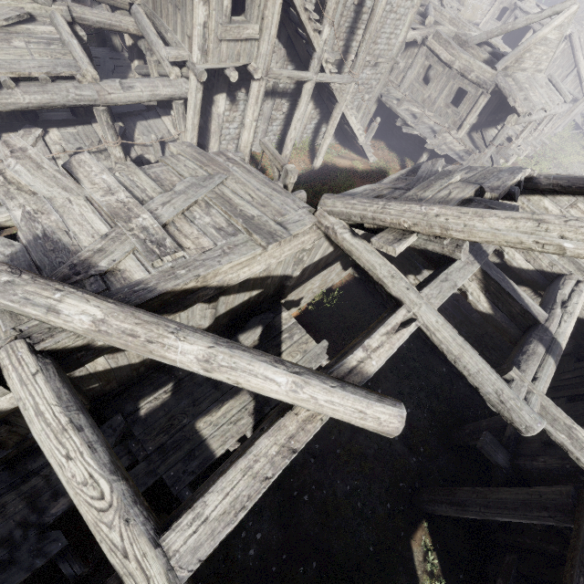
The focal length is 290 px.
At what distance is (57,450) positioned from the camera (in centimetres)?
251

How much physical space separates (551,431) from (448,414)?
5921 mm

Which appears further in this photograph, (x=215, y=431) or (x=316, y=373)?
(x=215, y=431)

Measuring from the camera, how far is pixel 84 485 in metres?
2.44

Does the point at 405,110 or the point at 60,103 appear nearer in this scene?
the point at 60,103

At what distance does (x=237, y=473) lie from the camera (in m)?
2.88

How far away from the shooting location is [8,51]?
718 cm

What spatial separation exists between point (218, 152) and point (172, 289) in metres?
3.89

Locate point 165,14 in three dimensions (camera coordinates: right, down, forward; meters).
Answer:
(-3.86, -8.49, 8.92)

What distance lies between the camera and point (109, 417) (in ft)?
17.5

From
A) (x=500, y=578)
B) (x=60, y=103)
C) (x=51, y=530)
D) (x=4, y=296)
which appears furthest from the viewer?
(x=60, y=103)

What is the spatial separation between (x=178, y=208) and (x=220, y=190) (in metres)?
0.91

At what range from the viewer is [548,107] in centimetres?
1723

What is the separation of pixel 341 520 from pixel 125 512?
23.6ft

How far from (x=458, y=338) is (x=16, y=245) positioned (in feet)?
20.7

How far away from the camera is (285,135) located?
15719mm

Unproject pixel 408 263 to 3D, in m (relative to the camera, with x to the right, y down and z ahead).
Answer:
(4.06, -1.00, 10.19)

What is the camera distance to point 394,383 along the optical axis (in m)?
10.2

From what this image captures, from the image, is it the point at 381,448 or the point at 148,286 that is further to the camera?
the point at 381,448

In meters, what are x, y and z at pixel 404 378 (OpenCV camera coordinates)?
(3.99, 3.05, 10.34)

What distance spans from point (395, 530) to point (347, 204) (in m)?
8.58

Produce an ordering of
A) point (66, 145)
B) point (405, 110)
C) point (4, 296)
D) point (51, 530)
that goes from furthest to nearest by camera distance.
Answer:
point (405, 110) → point (66, 145) → point (51, 530) → point (4, 296)

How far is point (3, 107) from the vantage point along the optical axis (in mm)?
7191
